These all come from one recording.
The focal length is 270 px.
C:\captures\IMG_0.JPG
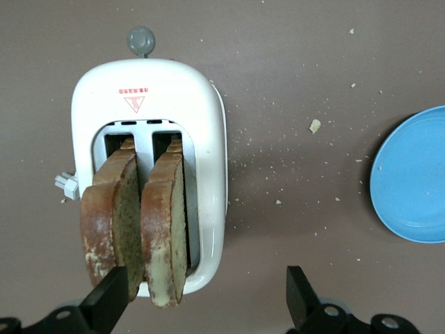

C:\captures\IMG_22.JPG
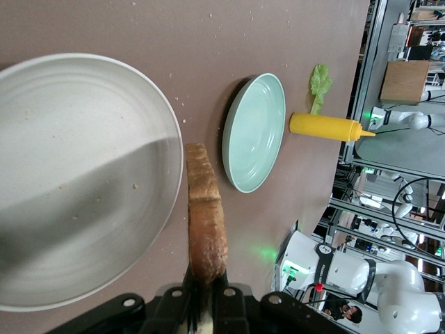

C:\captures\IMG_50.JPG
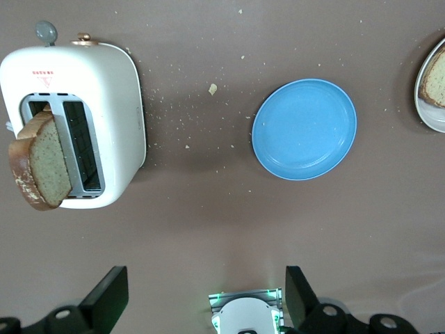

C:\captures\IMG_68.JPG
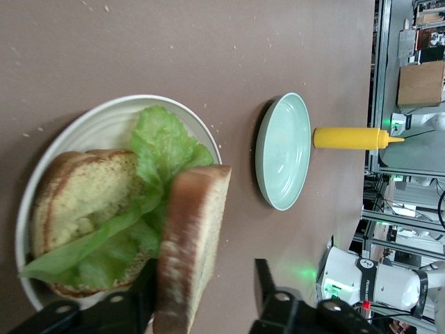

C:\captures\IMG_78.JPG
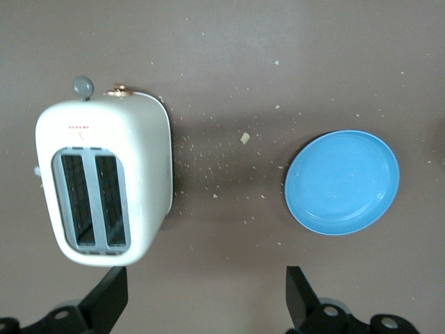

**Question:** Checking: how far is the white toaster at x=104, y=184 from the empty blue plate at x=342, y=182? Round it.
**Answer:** Close to 39 centimeters.

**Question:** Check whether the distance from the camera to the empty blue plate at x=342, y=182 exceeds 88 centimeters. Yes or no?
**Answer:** no

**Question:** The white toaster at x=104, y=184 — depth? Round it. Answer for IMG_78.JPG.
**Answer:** About 34 centimeters.

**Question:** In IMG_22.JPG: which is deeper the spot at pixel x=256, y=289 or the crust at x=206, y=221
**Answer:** The spot at pixel x=256, y=289, I'd say.

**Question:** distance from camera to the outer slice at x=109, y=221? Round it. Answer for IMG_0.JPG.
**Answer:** About 17 centimeters.

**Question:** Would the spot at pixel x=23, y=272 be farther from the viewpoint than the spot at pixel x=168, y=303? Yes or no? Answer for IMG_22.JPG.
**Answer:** yes

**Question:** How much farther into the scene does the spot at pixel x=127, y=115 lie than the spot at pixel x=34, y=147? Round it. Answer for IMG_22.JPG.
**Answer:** Roughly 6 centimeters farther from the camera.

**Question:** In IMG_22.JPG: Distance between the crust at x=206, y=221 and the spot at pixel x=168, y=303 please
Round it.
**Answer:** Looks like 4 centimeters.

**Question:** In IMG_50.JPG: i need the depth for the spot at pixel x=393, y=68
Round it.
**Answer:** The spot at pixel x=393, y=68 sits about 48 centimeters away.

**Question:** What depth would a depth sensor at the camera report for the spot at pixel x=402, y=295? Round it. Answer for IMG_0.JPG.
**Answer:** Somewhere near 44 centimeters.

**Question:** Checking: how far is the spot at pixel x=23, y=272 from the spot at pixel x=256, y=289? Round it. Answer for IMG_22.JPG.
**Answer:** It's about 64 centimeters.

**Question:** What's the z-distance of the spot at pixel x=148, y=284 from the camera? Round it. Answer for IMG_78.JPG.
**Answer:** The camera is 58 centimeters from the spot at pixel x=148, y=284.

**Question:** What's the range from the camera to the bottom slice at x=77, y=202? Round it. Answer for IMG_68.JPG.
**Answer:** The camera is 18 centimeters from the bottom slice at x=77, y=202.

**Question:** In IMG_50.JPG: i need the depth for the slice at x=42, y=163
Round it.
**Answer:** About 31 centimeters.

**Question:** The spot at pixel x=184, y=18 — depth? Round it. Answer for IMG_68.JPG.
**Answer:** I'd say 27 centimeters.

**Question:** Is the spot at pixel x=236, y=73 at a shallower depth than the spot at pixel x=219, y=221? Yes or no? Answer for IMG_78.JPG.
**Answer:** yes

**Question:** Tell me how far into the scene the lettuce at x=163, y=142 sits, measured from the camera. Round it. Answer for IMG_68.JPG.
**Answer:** About 22 centimeters.

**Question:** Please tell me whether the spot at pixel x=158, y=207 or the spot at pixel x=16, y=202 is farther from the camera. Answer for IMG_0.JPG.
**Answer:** That's the spot at pixel x=16, y=202.

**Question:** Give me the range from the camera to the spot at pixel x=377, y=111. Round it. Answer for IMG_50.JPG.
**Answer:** I'd say 51 centimeters.

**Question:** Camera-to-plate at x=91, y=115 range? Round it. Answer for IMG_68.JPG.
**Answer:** 18 centimeters.

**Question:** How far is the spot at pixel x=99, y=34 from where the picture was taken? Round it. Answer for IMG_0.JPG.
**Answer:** It's 36 centimeters away.

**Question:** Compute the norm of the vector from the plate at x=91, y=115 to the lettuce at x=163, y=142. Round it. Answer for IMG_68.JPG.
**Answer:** roughly 6 centimeters

